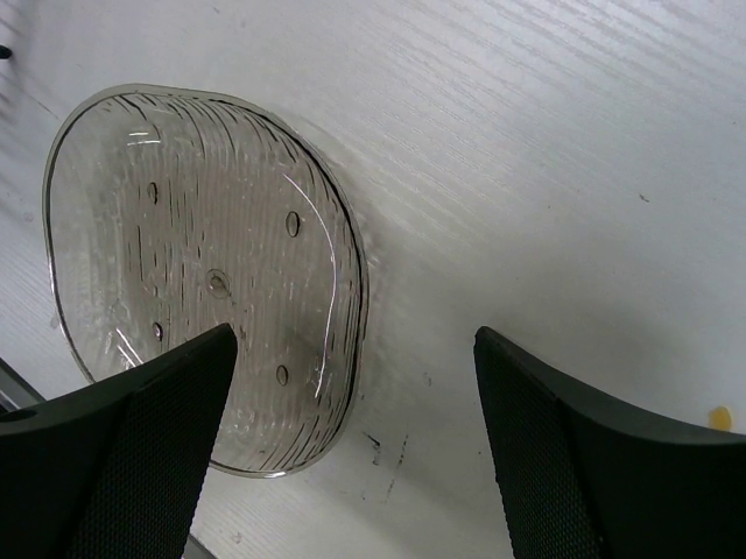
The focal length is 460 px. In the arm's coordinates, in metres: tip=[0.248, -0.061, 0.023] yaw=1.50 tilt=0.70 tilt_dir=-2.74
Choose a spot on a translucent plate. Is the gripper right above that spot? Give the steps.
Translucent plate: at (195, 216)
Where the gripper would land: (373, 319)
Error right in the picture ~ -0.076 m
Error up in the picture ~ 0.034 m
Picture right, in the arm's axes = (cos(yaw), sin(yaw)) = (cos(1.50), sin(1.50)) = (0.071, 0.997)
Picture up, in the arm's axes = (-sin(yaw), cos(yaw)) = (-0.997, 0.071)
Move = error right * picture right + error up * picture up = -0.076 * (0.071, 0.997) + 0.034 * (-0.997, 0.071) = (-0.039, -0.073) m
Goal = tip + move = (0.248, -0.061) + (-0.039, -0.073) = (0.209, -0.134) m
Length of the move = sqrt((-0.039)**2 + (-0.073)**2) = 0.083 m
Lined up (within 0.02 m)? 0.083 >= 0.02, so no
